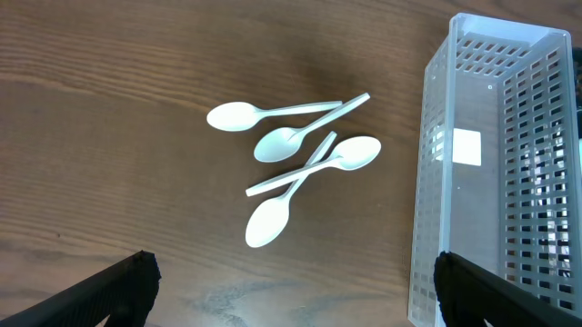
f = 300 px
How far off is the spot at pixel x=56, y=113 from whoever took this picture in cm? 36.2
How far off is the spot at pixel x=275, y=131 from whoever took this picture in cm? 35.5
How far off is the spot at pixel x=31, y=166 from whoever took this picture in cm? 34.6
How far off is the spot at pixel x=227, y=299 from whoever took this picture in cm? 32.2
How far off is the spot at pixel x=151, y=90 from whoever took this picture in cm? 37.4
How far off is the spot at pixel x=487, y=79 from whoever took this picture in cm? 39.0
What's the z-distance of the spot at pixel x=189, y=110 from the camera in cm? 36.9
